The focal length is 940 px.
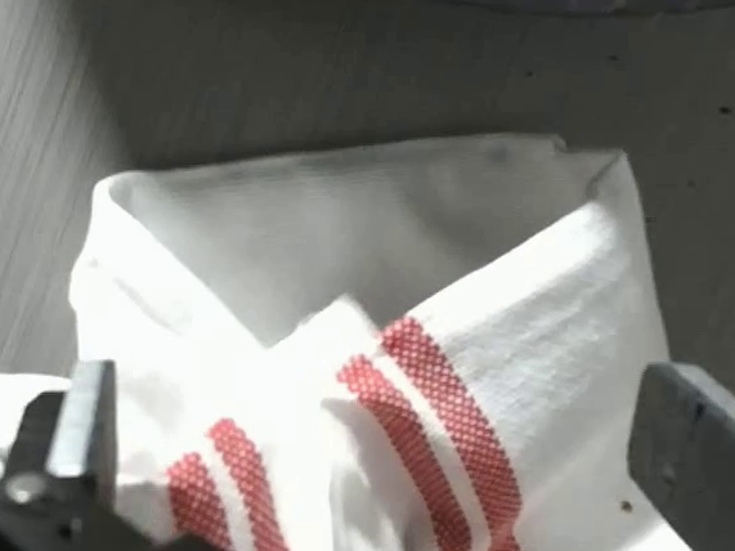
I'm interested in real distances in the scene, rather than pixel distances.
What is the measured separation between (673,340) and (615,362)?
1.98 inches

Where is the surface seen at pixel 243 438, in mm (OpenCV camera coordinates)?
(-25, 33, 191)

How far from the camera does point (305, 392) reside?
0.20 metres

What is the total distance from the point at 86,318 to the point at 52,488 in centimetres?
10.4

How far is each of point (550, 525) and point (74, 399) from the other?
0.14 metres

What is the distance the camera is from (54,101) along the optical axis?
236 mm

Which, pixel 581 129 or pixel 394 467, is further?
pixel 581 129

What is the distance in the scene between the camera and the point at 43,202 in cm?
24.0

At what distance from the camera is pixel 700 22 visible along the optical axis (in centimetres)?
26.0

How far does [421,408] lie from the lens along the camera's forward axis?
208mm

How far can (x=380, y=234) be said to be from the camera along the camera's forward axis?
0.25m

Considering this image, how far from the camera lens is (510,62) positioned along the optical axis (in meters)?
0.25

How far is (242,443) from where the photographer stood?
0.19 m

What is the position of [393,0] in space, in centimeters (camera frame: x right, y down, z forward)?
(0.6, -7.0, 24.6)

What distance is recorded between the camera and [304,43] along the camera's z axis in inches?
9.63

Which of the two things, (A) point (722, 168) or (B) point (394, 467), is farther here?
(A) point (722, 168)

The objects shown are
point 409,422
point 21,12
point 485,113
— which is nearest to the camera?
point 409,422

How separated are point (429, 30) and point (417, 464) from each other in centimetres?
11.1

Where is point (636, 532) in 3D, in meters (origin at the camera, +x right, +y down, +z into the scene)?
(0.066, 0.064, 0.251)

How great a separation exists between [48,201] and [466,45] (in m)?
0.12

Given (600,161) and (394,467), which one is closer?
(394,467)

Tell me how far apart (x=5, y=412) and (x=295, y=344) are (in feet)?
0.28

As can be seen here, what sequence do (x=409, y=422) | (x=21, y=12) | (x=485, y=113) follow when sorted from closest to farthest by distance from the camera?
1. (x=409, y=422)
2. (x=21, y=12)
3. (x=485, y=113)
